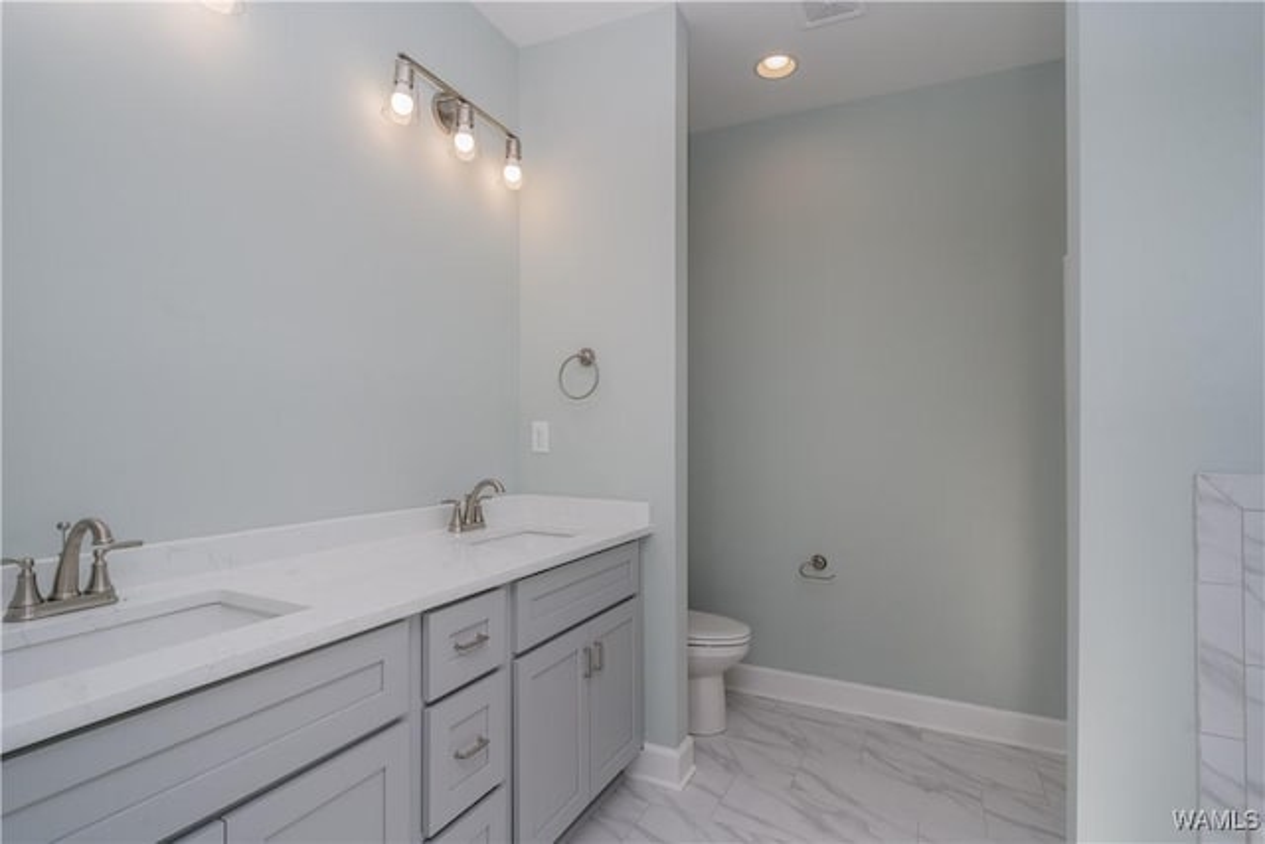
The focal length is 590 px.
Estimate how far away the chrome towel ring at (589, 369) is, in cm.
217.2
